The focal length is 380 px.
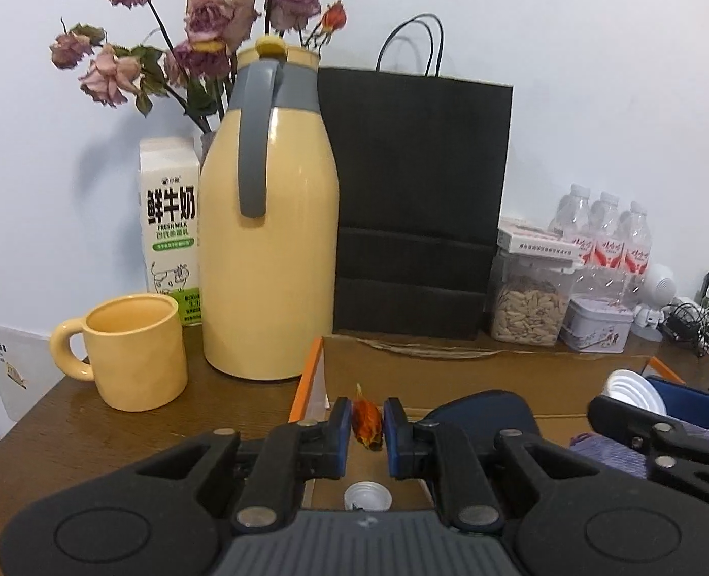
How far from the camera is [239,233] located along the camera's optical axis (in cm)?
30.1

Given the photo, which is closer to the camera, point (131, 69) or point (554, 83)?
point (131, 69)

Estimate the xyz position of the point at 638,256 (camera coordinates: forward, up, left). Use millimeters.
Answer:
(487, 59, -458)

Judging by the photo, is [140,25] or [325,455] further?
[140,25]

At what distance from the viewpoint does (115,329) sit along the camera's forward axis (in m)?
0.313

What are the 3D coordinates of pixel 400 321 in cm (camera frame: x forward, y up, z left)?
(47.2, -4.2, -5.7)

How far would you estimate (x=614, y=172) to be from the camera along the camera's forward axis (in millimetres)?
501

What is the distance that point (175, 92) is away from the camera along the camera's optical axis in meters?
0.373

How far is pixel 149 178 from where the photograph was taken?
366mm

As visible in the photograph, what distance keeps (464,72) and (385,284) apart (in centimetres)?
33.6

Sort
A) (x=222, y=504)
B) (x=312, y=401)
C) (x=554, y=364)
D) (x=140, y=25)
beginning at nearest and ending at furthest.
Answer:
1. (x=222, y=504)
2. (x=312, y=401)
3. (x=554, y=364)
4. (x=140, y=25)

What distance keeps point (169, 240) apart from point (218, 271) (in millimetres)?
130

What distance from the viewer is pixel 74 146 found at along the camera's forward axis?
1.717ft

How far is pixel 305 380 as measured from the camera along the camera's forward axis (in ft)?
0.738

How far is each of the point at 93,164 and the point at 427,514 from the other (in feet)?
2.385

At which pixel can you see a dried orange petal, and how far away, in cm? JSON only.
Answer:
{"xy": [367, 423], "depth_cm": 13.5}

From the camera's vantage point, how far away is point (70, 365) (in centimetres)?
28.3

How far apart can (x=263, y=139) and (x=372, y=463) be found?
24.3 centimetres
